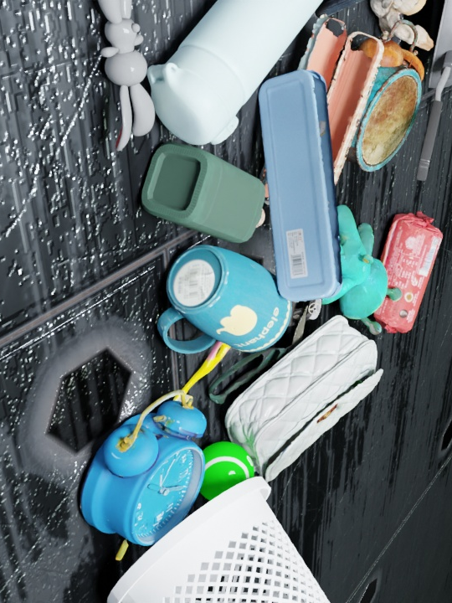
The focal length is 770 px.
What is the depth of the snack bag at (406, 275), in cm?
107.4
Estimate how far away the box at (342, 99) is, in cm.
74.1
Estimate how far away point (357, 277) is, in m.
0.93
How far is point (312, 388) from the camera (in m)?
0.85
